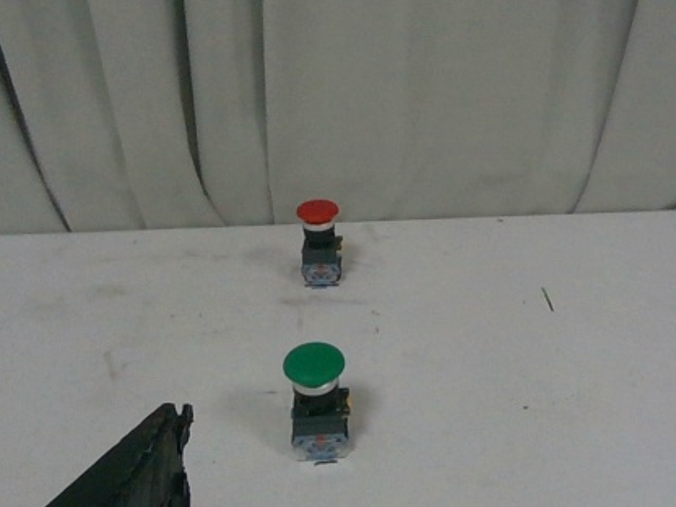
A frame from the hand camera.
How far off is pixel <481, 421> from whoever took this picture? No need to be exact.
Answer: 45 centimetres
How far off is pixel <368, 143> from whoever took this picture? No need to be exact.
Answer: 66 centimetres
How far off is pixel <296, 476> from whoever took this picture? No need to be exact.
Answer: 42 centimetres
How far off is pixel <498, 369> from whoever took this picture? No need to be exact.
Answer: 50 centimetres
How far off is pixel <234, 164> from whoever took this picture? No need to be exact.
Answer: 67 centimetres
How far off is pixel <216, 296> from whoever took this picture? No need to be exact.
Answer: 61 centimetres
